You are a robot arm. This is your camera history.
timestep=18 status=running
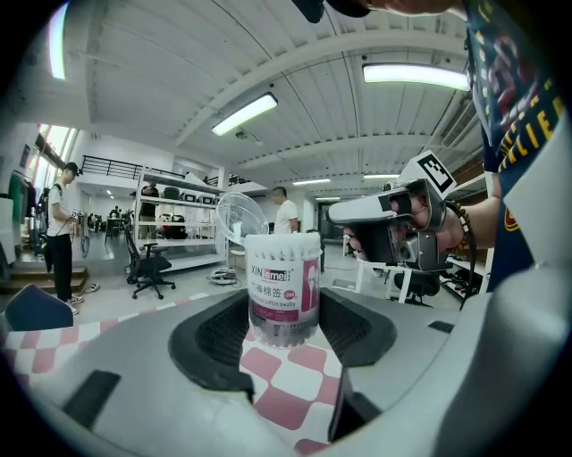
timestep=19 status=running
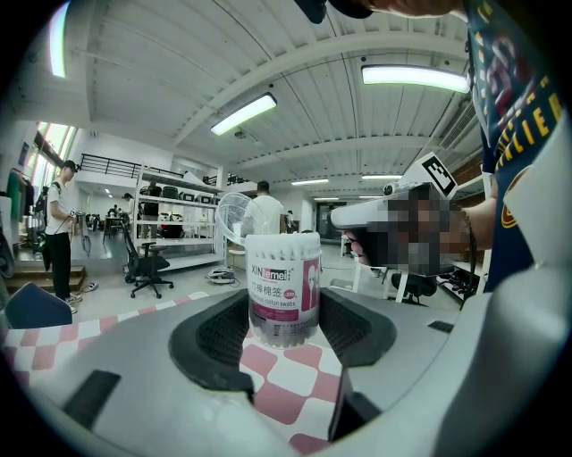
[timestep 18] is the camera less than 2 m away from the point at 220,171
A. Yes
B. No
B.
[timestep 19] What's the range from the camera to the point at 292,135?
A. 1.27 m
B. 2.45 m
B.
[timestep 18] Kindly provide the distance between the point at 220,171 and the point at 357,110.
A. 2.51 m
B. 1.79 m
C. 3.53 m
C.
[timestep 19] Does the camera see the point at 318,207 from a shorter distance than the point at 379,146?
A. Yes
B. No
B.
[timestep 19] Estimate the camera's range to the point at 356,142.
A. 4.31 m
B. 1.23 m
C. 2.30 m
C.
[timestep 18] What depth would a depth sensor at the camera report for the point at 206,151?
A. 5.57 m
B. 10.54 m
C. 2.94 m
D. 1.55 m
C.
